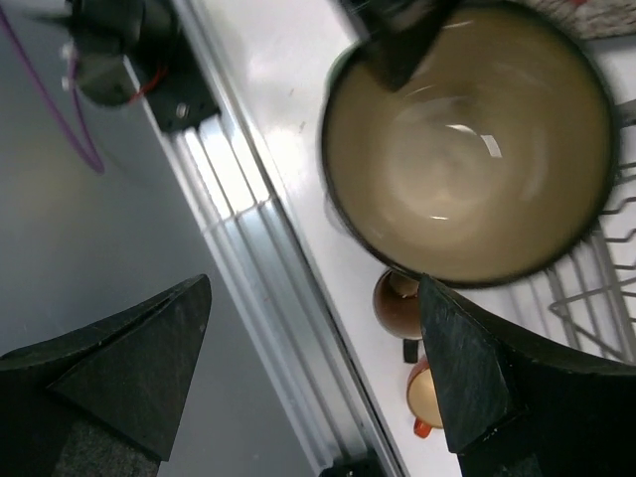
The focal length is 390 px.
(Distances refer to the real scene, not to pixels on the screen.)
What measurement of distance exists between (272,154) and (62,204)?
26.1cm

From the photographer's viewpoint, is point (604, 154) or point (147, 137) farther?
point (147, 137)

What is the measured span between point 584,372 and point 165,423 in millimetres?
105

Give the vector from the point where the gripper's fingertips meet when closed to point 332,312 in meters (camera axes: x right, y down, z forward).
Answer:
(0.012, 0.064, 0.278)

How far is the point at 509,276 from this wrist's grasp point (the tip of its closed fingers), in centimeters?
8.2

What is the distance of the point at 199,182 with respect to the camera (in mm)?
426

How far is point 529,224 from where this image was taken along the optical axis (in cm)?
18.3

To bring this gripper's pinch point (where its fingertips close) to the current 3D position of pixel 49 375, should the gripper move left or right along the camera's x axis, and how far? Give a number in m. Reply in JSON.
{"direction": "left", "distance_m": 0.041}

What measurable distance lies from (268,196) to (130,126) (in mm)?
174

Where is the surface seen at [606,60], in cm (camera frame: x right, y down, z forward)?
(26.0, -16.4, 35.8)

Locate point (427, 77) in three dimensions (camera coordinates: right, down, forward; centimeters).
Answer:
(5.0, -7.9, 19.3)

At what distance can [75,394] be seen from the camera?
7.2 cm

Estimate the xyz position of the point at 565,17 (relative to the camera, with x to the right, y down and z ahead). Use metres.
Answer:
(0.216, -0.197, 0.347)

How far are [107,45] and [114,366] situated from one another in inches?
12.78

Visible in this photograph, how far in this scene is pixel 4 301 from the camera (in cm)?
48.2

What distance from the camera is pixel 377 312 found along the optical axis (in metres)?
0.34

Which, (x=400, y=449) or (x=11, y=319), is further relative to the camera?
(x=11, y=319)

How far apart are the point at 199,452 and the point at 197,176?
333 millimetres

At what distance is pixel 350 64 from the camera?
0.555 ft

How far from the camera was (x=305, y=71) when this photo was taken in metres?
0.40

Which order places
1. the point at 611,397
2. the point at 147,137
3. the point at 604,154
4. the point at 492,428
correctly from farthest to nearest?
1. the point at 147,137
2. the point at 604,154
3. the point at 492,428
4. the point at 611,397

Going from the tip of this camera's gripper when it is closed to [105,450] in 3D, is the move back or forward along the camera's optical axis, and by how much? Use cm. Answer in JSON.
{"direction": "back", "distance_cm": 6.7}

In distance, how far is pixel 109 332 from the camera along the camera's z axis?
89 millimetres

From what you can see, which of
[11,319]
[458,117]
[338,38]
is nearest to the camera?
[458,117]

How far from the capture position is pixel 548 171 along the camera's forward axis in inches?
7.26

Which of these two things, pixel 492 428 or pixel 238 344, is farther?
pixel 238 344

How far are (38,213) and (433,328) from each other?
0.51 metres
